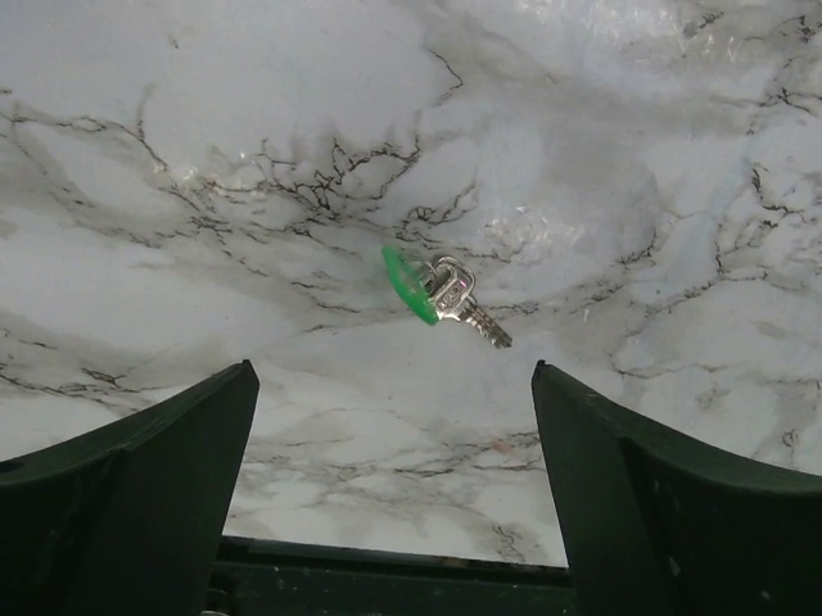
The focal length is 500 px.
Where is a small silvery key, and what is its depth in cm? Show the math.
Location: (434, 288)
Opposite edges: (438, 321), (459, 262)
Apparent size = √((459 - 438)² + (321 - 262)²) = 63 px
Actual size ≈ 2.7 cm
Depth = focal length × actual size / apparent size = 500 × 2.7 / 63 = 21.4 cm
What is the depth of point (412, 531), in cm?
28.6
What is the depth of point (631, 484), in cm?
8.2
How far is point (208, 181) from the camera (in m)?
0.18
